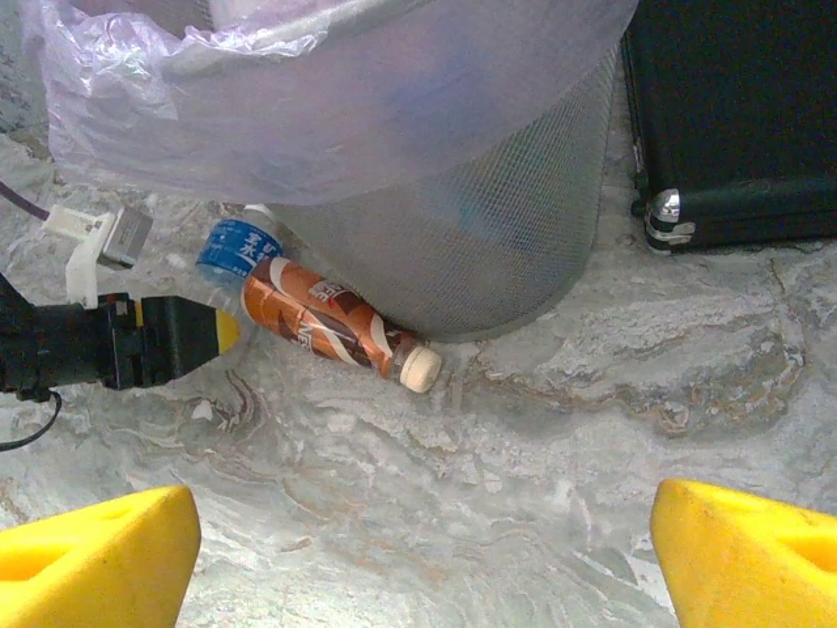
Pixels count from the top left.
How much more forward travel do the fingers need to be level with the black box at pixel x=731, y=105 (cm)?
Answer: 29.7
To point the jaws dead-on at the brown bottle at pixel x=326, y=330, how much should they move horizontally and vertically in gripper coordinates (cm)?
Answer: 6.9 to the left, 9.9 down
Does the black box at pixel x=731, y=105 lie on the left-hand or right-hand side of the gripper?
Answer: right
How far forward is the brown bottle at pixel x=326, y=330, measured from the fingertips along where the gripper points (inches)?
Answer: 10.5
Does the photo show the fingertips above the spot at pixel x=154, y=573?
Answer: yes
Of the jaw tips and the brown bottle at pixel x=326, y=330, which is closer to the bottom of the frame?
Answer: the jaw tips
